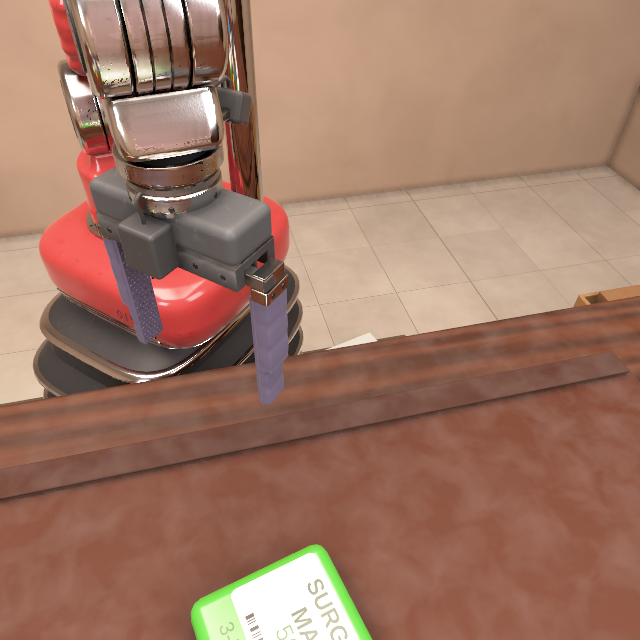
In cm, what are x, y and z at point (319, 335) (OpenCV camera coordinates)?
(-0.2, 5.3, 189.4)

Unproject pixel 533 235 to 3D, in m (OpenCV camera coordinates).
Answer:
(0.912, -0.361, 2.357)

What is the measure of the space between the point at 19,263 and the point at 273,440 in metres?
1.899

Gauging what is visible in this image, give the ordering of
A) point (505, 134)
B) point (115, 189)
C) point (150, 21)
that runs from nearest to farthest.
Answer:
point (150, 21) → point (115, 189) → point (505, 134)

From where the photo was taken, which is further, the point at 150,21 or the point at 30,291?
the point at 30,291

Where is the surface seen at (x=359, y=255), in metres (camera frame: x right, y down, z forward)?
(0.160, -0.261, 2.232)

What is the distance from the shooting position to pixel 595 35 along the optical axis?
7.640 feet

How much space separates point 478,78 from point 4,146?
6.222 feet

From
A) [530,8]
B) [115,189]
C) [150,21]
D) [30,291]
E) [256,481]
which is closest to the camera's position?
[150,21]

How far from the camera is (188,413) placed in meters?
0.758

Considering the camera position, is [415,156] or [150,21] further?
[415,156]

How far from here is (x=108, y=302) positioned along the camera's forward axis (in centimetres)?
81.9

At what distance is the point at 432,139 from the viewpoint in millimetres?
2470

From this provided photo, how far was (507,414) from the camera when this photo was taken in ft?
2.330

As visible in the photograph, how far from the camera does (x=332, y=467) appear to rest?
0.649 metres

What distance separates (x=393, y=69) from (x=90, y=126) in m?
1.768

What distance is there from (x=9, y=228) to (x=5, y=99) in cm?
53.9

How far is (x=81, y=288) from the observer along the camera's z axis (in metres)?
0.838

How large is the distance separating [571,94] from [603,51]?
19.9 centimetres

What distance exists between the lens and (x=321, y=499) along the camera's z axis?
61.9cm

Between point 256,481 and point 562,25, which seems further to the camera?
point 562,25

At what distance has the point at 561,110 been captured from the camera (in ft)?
8.319

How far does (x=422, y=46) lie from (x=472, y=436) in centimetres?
194.3
